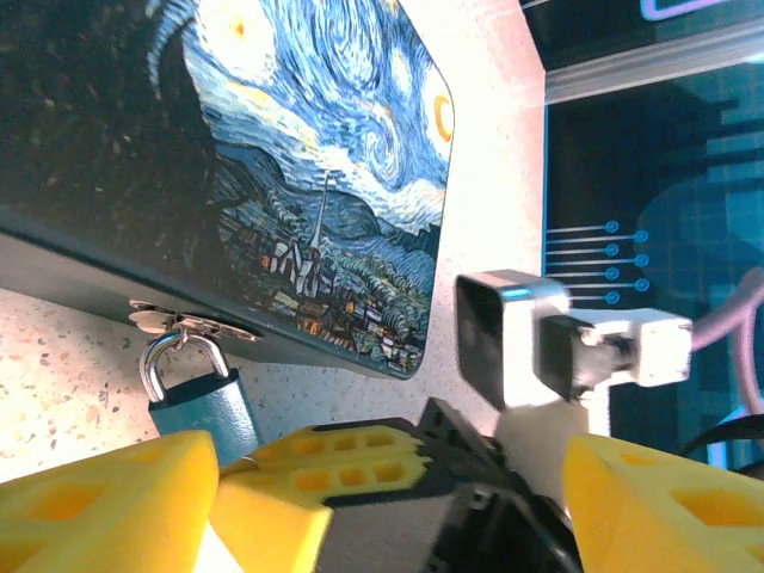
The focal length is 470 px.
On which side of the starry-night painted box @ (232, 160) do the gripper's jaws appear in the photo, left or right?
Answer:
right
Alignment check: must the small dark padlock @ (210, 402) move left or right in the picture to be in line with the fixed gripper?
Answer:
right
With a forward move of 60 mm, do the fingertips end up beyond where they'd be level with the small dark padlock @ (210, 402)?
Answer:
yes
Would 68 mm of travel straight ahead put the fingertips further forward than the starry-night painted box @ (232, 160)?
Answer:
yes
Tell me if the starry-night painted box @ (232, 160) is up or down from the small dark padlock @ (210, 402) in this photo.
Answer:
up
